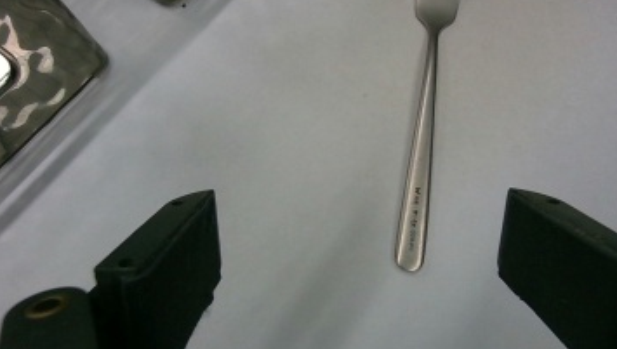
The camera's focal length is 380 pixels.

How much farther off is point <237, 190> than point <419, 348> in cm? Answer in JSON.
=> {"estimate_cm": 2.9}
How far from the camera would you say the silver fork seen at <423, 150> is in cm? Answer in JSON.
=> {"estimate_cm": 18.2}
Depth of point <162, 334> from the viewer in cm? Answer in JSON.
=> {"estimate_cm": 7.1}
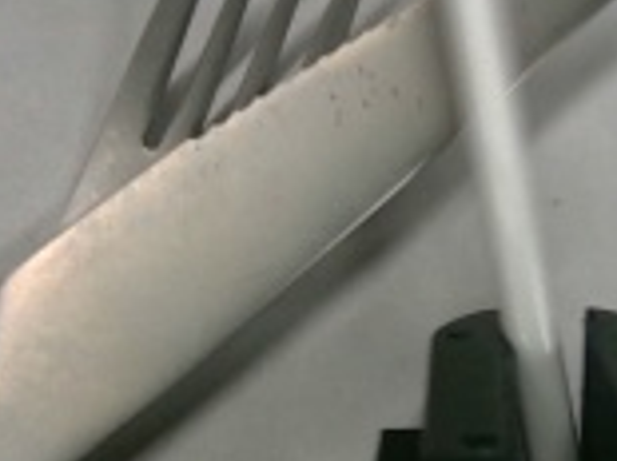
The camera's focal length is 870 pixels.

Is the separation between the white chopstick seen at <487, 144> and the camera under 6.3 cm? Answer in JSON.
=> {"estimate": false}
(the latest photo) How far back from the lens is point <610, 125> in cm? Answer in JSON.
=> {"estimate_cm": 12.4}
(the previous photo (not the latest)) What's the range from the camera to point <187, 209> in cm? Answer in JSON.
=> {"estimate_cm": 8.8}
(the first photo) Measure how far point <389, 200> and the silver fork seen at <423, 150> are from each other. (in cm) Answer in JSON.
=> {"estimate_cm": 3.1}
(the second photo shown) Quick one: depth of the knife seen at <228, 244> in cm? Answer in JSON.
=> {"estimate_cm": 10.2}
